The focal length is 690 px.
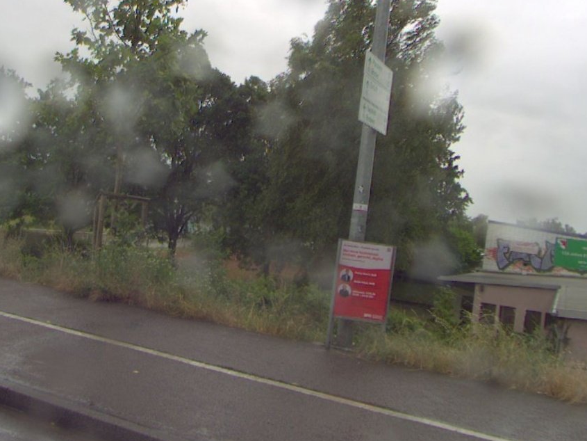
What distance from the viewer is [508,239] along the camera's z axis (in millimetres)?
55420

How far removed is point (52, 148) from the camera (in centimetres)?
4084

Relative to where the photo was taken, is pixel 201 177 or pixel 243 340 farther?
pixel 201 177

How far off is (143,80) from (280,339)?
5.43 metres

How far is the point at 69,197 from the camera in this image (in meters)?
46.4

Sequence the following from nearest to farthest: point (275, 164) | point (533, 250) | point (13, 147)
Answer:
point (275, 164)
point (13, 147)
point (533, 250)

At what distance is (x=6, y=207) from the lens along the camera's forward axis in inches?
1754

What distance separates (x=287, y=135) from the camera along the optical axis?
32444 millimetres

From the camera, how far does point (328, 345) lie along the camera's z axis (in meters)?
8.21

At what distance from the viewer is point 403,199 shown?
1452 inches

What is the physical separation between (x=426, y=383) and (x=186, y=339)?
100.0 inches

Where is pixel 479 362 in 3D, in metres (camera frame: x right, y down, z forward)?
(1.96, 1.48, 8.01)

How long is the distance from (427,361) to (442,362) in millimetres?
154

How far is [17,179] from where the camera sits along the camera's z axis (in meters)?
40.3

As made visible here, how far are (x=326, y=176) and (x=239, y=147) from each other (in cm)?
821

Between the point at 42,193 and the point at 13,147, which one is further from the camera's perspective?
the point at 13,147

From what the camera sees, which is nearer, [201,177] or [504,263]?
[201,177]

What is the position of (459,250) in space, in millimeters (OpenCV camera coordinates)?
(11843, 2134, 53984)

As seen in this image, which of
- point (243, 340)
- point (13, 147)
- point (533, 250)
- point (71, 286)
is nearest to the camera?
point (243, 340)

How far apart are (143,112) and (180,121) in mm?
648

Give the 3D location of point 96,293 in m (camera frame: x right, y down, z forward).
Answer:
(-2.72, 0.98, 9.20)

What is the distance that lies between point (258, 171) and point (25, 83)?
16255 mm

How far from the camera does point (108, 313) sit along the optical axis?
8.51 m
